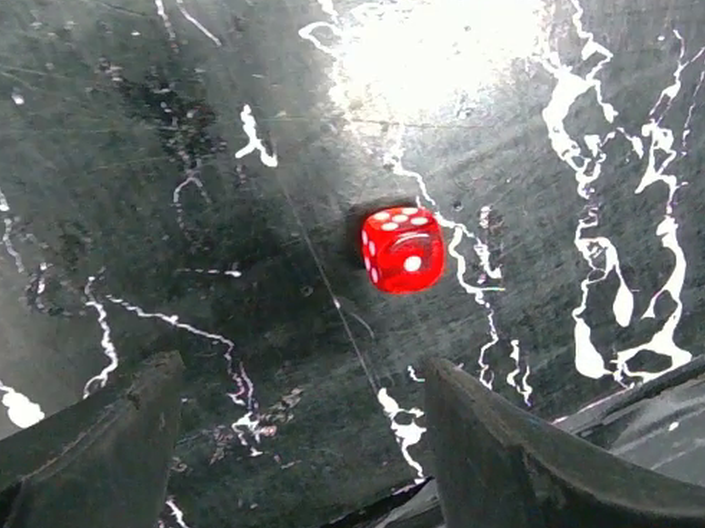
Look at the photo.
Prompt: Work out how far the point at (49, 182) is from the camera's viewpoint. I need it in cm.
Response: 14.5

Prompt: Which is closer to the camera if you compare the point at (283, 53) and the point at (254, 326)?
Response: point at (283, 53)

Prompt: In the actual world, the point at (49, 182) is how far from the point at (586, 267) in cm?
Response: 15.2

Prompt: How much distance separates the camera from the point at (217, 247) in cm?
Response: 16.2

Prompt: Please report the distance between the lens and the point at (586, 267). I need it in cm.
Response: 19.2

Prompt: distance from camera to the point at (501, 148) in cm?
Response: 16.9

